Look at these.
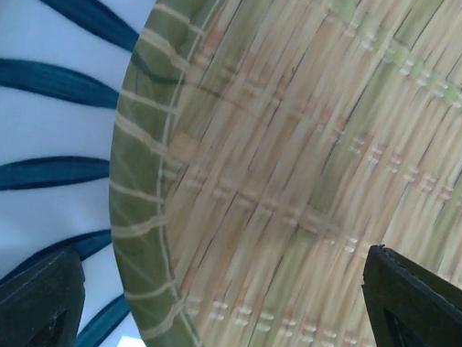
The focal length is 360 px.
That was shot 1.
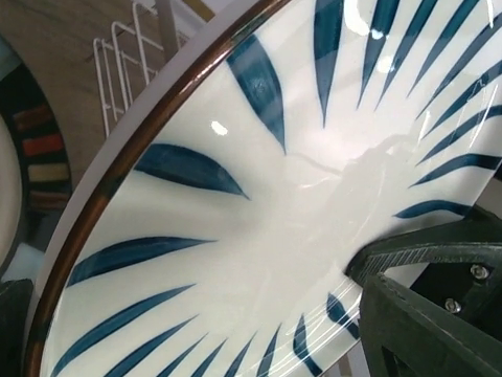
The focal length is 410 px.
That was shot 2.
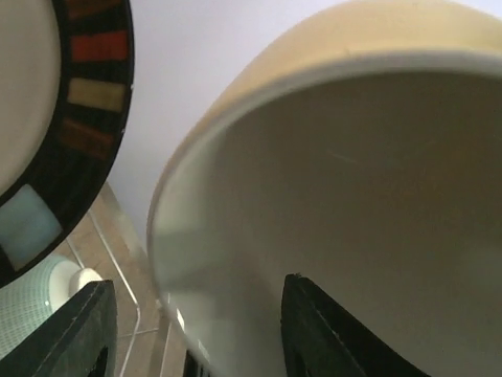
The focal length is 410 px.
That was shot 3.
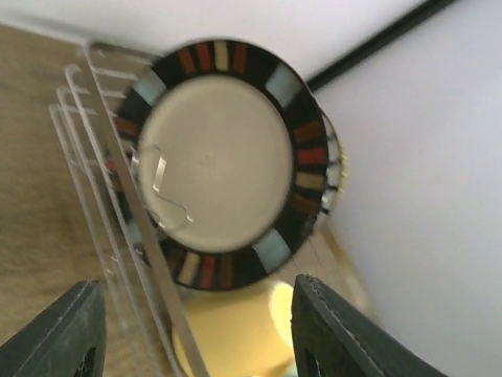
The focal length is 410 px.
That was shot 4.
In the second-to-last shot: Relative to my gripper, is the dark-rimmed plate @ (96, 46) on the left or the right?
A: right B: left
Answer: B: left
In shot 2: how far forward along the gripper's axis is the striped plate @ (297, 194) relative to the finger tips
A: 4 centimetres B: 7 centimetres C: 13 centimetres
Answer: A: 4 centimetres
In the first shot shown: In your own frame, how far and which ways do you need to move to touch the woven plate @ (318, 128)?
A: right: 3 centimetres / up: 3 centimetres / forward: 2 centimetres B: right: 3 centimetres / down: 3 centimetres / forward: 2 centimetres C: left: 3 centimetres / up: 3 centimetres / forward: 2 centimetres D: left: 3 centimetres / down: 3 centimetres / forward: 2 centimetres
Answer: A: right: 3 centimetres / up: 3 centimetres / forward: 2 centimetres
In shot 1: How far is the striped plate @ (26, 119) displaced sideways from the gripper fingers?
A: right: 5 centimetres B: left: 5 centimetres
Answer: B: left: 5 centimetres
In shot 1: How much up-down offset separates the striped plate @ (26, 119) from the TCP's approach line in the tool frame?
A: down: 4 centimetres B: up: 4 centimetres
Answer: B: up: 4 centimetres
